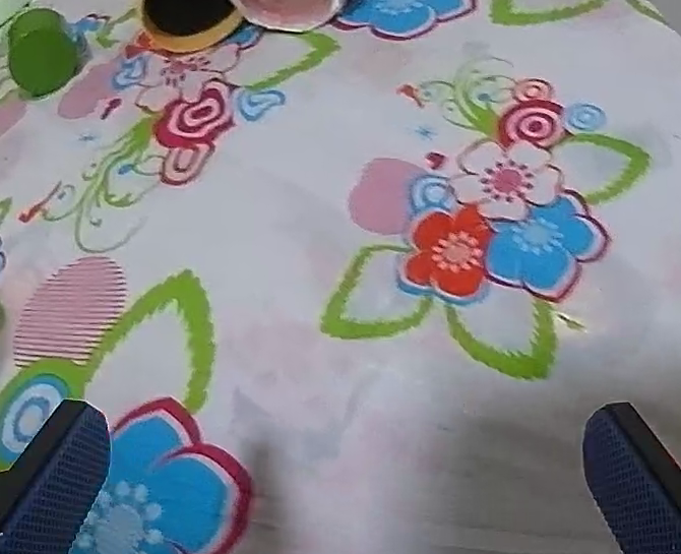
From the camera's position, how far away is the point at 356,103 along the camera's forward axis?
27.2 cm

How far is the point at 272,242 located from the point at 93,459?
0.136 metres

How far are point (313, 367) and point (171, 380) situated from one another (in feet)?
0.168

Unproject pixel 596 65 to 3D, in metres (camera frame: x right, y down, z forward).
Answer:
(0.110, -0.090, 0.243)

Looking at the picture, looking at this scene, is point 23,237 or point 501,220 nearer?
point 501,220

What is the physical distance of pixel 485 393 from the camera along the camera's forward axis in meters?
0.171

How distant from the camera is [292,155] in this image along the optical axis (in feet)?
0.858

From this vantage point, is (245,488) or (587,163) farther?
(587,163)

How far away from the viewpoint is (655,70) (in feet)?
0.760

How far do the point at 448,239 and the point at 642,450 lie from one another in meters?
0.125

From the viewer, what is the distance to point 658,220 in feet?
0.615

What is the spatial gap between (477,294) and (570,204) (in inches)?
1.87

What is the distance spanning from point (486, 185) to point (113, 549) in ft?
0.579

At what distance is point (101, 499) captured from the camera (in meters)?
0.185

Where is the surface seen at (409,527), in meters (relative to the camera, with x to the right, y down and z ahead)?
(0.018, 0.066, 0.155)

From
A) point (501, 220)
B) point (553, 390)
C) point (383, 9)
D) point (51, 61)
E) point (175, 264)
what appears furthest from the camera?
point (51, 61)

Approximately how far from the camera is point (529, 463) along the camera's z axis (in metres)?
0.155

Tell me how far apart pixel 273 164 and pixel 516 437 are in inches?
6.14

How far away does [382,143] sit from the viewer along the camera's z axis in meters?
0.250

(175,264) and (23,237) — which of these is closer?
(175,264)

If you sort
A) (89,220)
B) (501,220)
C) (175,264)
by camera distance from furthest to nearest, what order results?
1. (89,220)
2. (175,264)
3. (501,220)

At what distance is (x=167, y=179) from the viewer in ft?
0.918

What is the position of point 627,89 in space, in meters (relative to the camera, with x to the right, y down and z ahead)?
(0.118, -0.075, 0.229)
